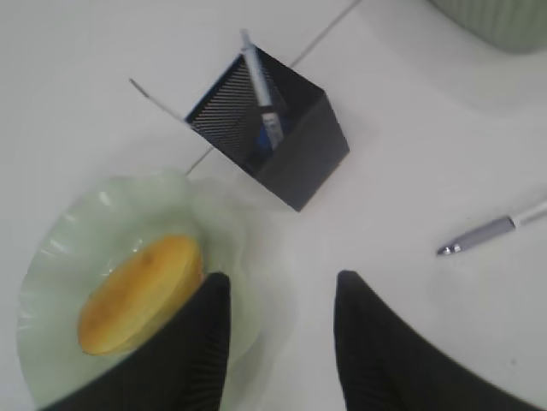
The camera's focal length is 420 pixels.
For the TCP to aim directly at the white-and-blue pen at 261,103, the required in-plane correction is 1.2 cm left and 2.4 cm up.
The alignment correction needed for the ruler at 159,100 in the tool frame is 12.3 cm left and 0.4 cm up.
The arm's lateral step to align the jaws with the plate at 51,282 is 19.4 cm left.
